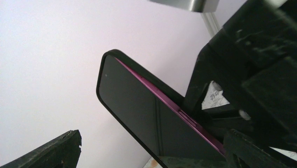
camera depth of the raised phone at (140,115)	0.146 m.
Euclidean the wall at (52,70)–the point at (185,113)	0.335 m.
deeper object, the wall at (52,70) vs the point at (214,108)	The wall at (52,70).
measured depth of the point at (7,127)	0.312 m.
